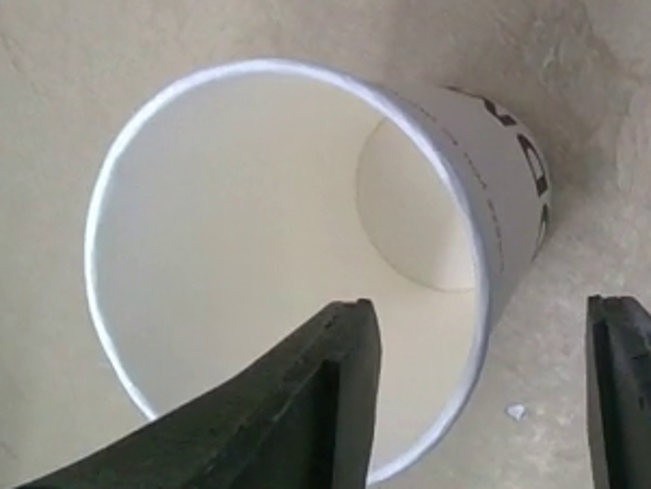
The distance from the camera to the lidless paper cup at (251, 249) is 0.249 m.
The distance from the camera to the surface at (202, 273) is 0.232 m.
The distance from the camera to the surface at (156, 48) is 0.323 m.
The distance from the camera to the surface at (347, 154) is 0.284 m.
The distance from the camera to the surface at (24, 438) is 0.386 m.
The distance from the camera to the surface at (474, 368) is 0.174 m.
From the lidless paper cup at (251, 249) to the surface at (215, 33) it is 0.095 m.
